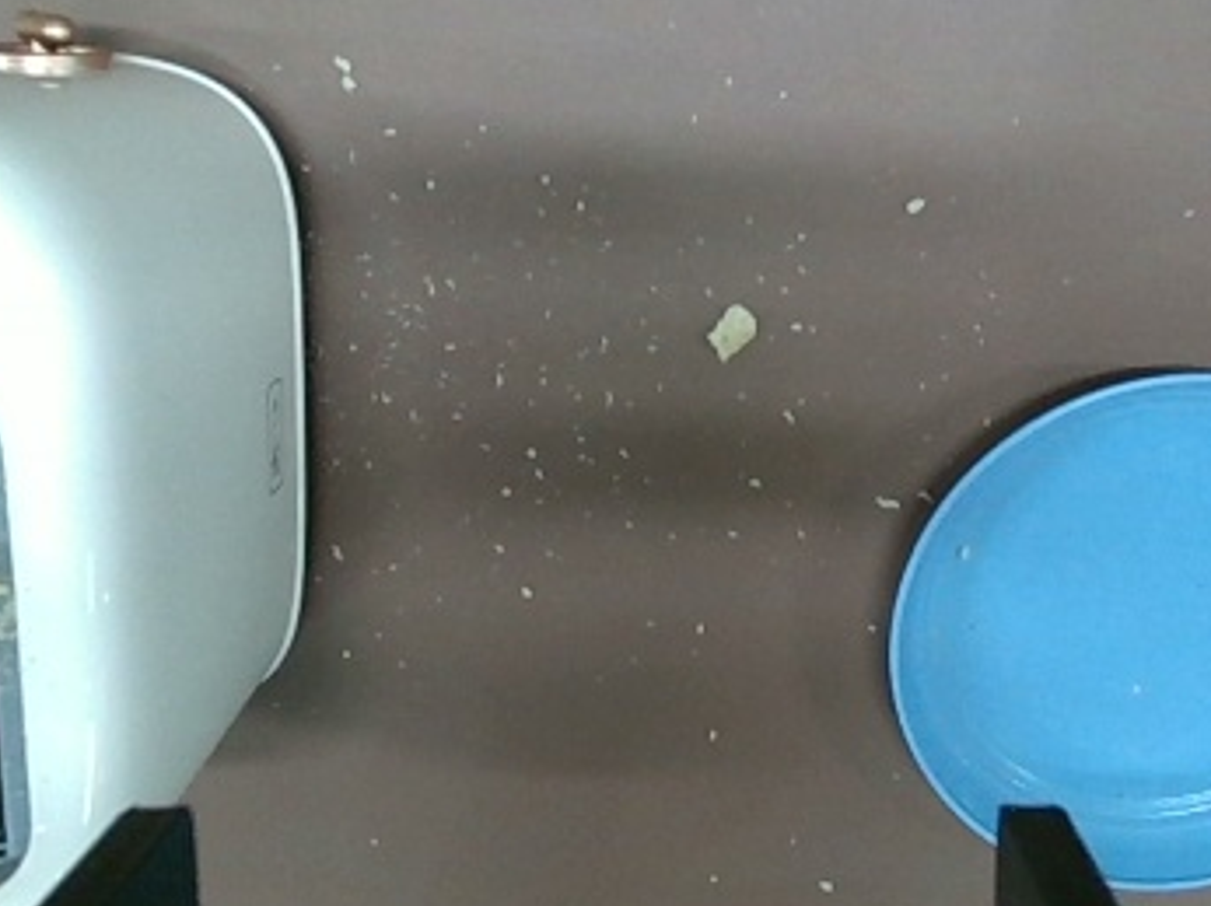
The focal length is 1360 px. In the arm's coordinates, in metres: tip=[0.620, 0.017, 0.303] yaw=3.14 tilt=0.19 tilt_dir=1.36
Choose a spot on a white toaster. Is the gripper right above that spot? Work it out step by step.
White toaster: pixel (85, 376)
Where the gripper would land: (692, 255)
Error right in the image ≈ -0.137 m
Error up in the image ≈ 0.009 m, ignoring height (the point only appears below the landing spot because of the viewpoint)
Image right, in the arm's axes = (cos(yaw), sin(yaw)) = (cos(3.14), sin(3.14)) = (-1.000, 0.002)
Image up, in the arm's axes = (-sin(yaw), cos(yaw)) = (-0.002, -1.000)
Move = error right × image right + error up × image up = -0.137 × (-1.000, 0.002) + 0.009 × (-0.002, -1.000) = (0.137, -0.009) m
Goal = tip + move = (0.620, 0.017) + (0.137, -0.009) = (0.757, 0.008) m
Length of the move = √(0.137² + (-0.009)²) = 0.137 m
Lined up (within 0.02 m)? 0.137 ≥ 0.02, so no
